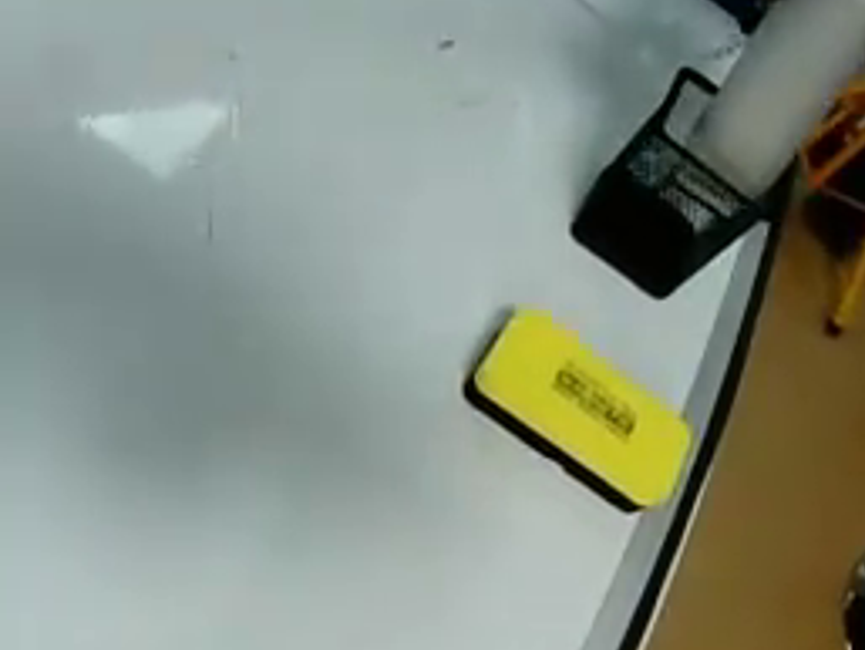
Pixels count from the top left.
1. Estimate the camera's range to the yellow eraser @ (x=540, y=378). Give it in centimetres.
32.5 centimetres
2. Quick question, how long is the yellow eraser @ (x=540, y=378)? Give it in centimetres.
11.0 centimetres
